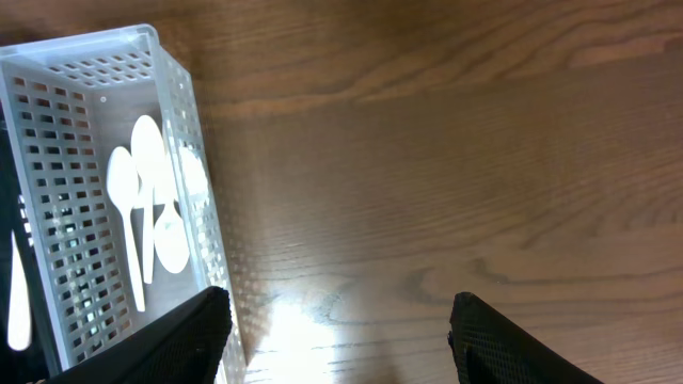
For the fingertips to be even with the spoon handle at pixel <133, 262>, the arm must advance 8.4 in.
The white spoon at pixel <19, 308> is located 16.0 in from the end effector's fingertips.
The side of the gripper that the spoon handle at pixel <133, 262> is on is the left.
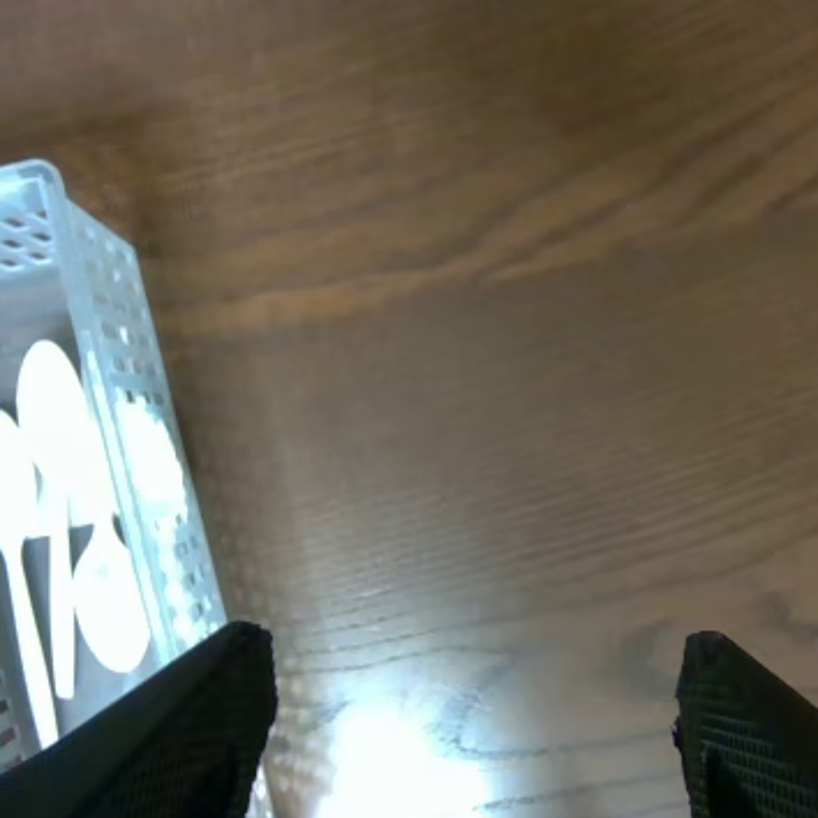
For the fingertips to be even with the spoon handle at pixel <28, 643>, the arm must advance 7.9 in.
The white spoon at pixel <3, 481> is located 13.2 in from the end effector's fingertips.
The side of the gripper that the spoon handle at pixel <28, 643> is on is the left.
